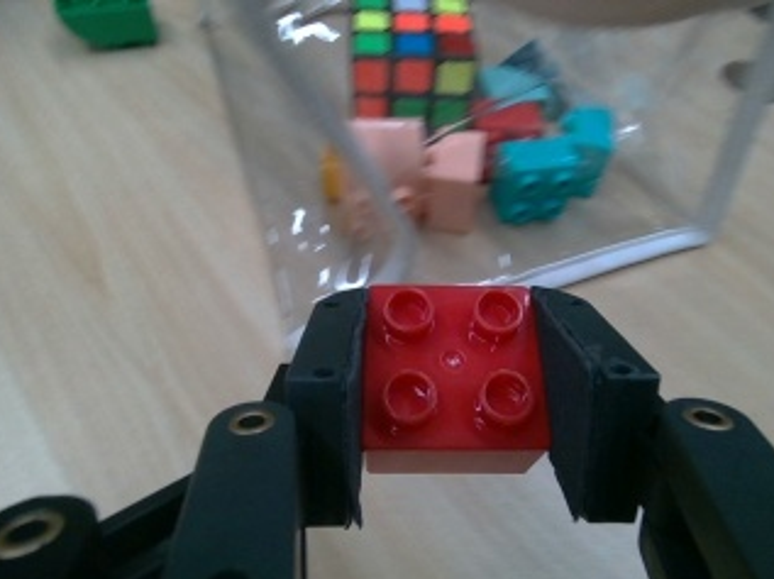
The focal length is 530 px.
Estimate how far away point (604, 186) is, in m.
0.271
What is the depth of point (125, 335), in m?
0.198
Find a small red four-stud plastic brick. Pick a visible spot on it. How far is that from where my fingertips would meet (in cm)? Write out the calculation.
Where the fingertips would meet: at (446, 324), depth: about 11.2 cm
Small red four-stud plastic brick: at (452, 396), depth: about 9.2 cm
Forward = object depth - fingertip depth = 9.2 - 11.2 = -2.0 cm
Right of the fingertips: about 0.0 cm
Down from the fingertips: about 1.1 cm
Straight-line distance = sqrt(forward^2 + right^2 + down^2) = sqrt((-2.0)^2 + 0.0^2 + 1.1^2) = 2.3 cm
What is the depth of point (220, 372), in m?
0.193
